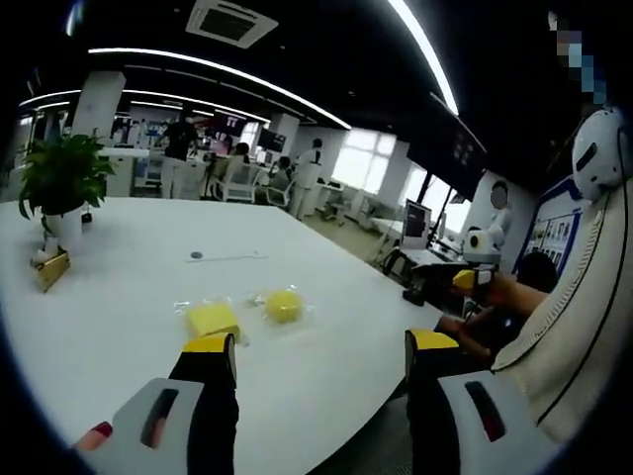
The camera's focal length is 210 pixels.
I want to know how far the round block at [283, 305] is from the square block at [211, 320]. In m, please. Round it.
0.17 metres
